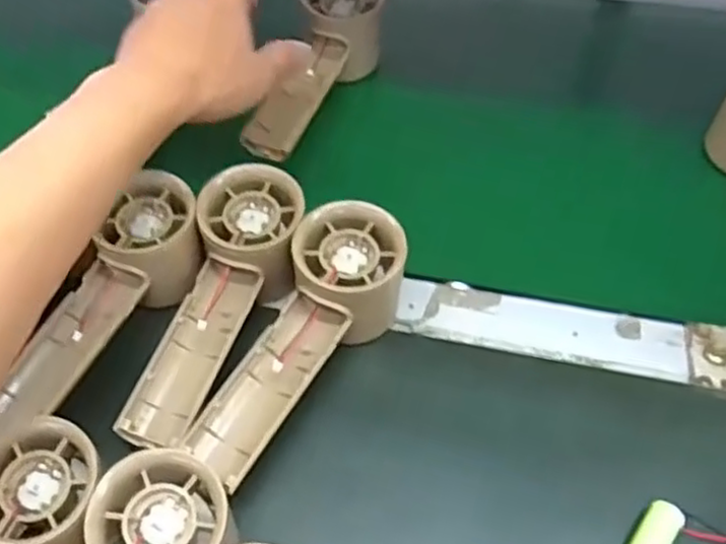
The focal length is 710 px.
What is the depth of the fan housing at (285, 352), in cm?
36.3
